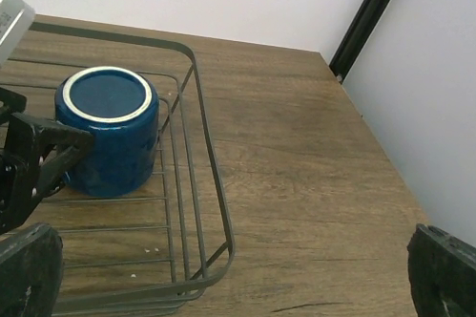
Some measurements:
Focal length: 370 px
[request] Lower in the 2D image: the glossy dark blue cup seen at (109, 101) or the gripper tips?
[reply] The gripper tips.
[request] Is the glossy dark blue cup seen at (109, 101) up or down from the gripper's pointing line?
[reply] Down.
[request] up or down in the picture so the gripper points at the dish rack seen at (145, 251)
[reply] Down.
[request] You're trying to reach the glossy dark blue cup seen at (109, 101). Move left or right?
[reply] Left.
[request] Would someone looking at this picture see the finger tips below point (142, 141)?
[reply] Yes.
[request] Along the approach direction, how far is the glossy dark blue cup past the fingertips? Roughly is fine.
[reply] Approx. 20 cm.
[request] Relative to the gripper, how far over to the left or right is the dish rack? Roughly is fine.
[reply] Left 8 cm.
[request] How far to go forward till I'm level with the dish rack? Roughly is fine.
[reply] Approx. 17 cm.
